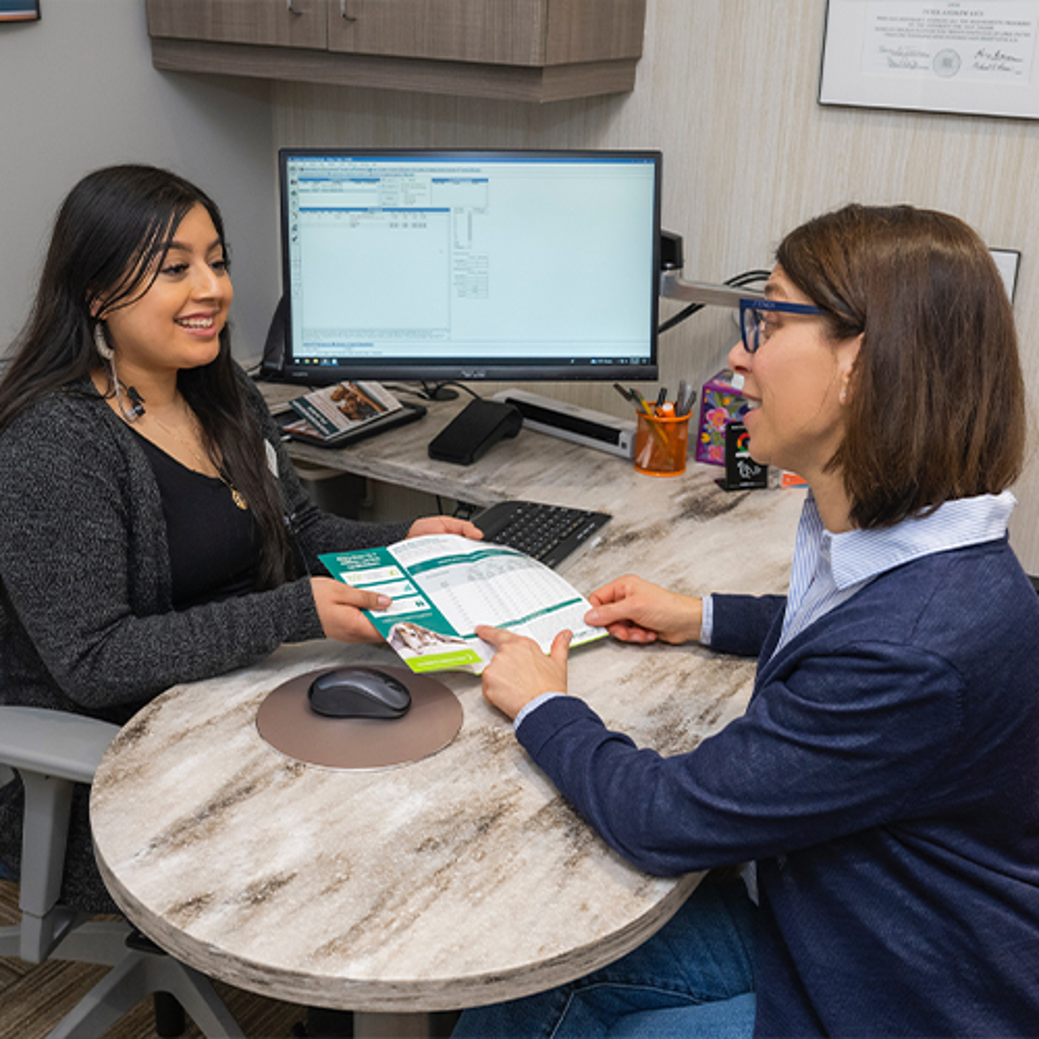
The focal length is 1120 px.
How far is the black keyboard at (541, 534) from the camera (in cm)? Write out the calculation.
Opposite edges: (472, 521), (587, 539)
Real size ≈ 17.5 cm
Apparent size = √((587 − 472)² + (539 − 521)²) = 116 px
Depth = focal length × real size ÷ apparent size = 1120 × 17.5 ÷ 116 = 169.0 cm
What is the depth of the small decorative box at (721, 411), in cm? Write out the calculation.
Opposite edges: (728, 368), (717, 465)
Real size ≈ 17.5 cm
Apparent size = √((728 − 717)² + (465 − 368)²) = 98 px
Depth = focal length × real size ÷ apparent size = 1120 × 17.5 ÷ 98 = 200.0 cm
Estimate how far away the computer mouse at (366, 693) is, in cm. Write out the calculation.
Opposite edges: (308, 693), (410, 695)
Real size ≈ 11.1 cm
Apparent size = √((410 − 308)² + (695 − 693)²) = 102 px
Depth = focal length × real size ÷ apparent size = 1120 × 11.1 ÷ 102 = 121.9 cm
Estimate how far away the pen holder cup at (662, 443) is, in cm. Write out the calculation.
Opposite edges: (663, 415), (662, 477)
Real size ≈ 11.0 cm
Apparent size = √((663 − 662)² + (477 − 415)²) = 62 px
Depth = focal length × real size ÷ apparent size = 1120 × 11.0 ÷ 62 = 198.7 cm
